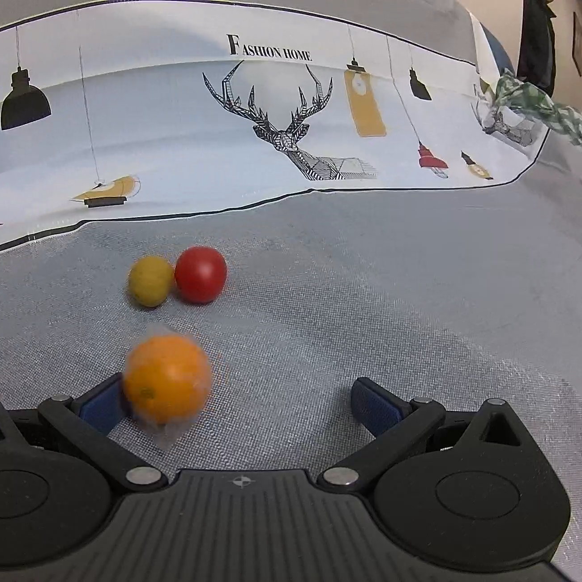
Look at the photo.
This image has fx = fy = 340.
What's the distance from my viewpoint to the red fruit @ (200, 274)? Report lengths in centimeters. 17.6 centimeters
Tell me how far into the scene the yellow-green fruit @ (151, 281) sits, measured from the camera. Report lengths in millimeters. 174 millimeters
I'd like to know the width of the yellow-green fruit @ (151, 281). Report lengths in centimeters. 2.6 centimeters
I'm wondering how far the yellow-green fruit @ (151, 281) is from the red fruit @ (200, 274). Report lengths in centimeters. 2.7 centimeters
